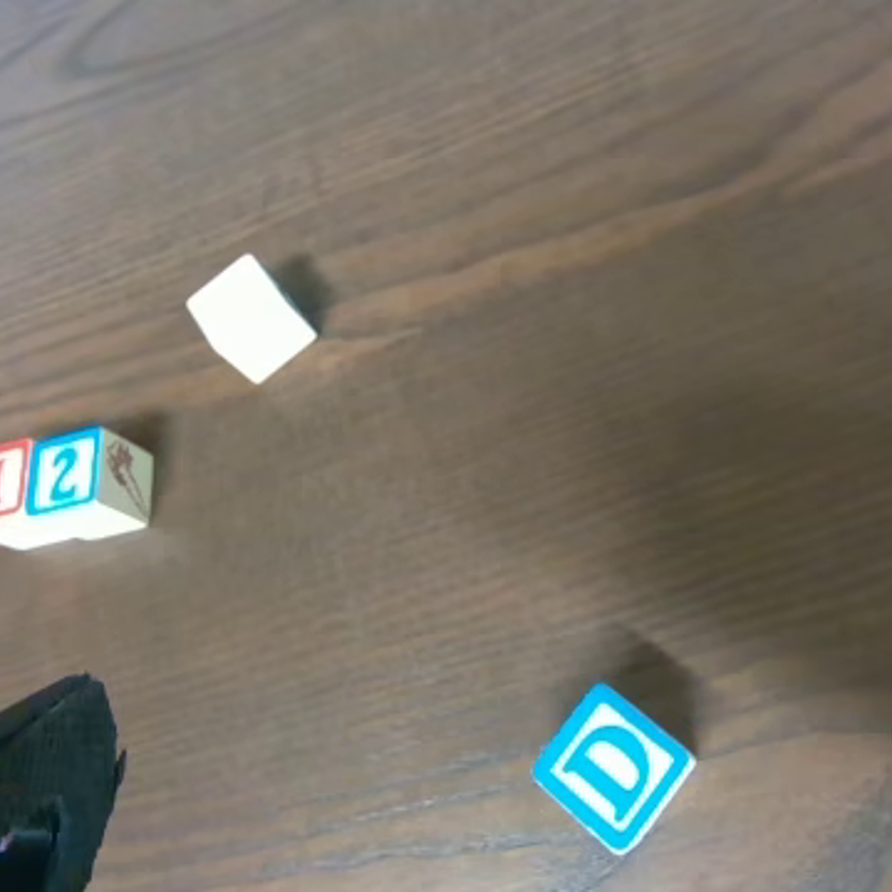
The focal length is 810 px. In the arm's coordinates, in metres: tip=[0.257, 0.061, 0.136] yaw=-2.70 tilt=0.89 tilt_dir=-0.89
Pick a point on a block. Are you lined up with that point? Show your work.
Block: at (613, 766)
Where the gripper would land if it went straight down: (629, 772)
Offset right in the image ≈ -0.004 m
Offset up in the image ≈ 0.001 m
Image right, in the arm's axes = (cos(yaw), sin(yaw)) = (cos(-2.70), sin(-2.70)) = (-0.904, -0.427)
Image up, in the arm's axes = (-sin(yaw), cos(yaw)) = (0.427, -0.904)
Move = offset right × image right + offset up × image up = -0.004 × (-0.904, -0.427) + 0.001 × (0.427, -0.904) = (0.004, 0.001) m
New position = tip + move = (0.257, 0.061) + (0.004, 0.001) = (0.261, 0.062) m
Distance to move = √(0.004² + 0.001²) = 0.004 m
Lined up (within 0.02 m)? 0.004 < 0.02, so yes
